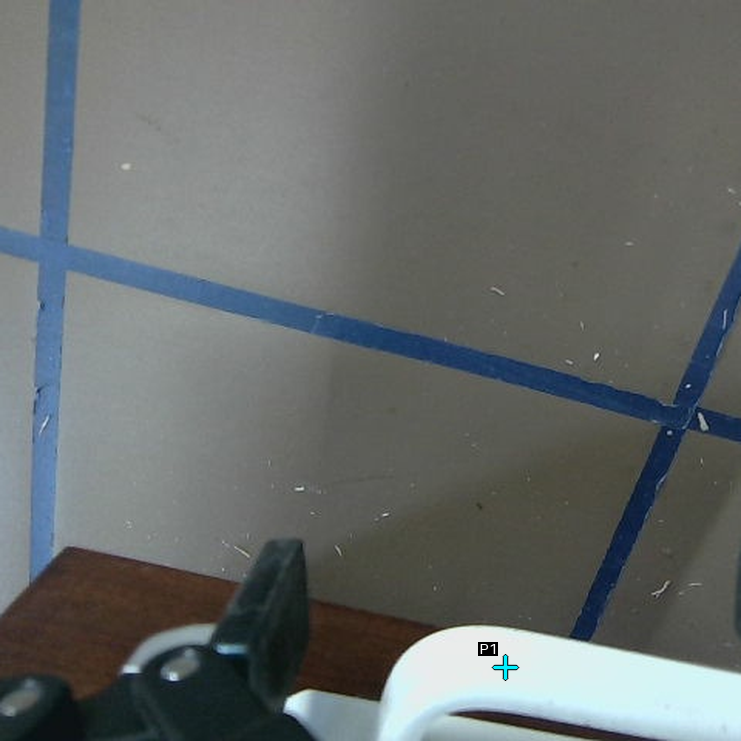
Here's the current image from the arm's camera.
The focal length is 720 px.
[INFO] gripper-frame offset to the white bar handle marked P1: left by 0.003 meters, down by 0.038 meters, forward by 0.011 meters
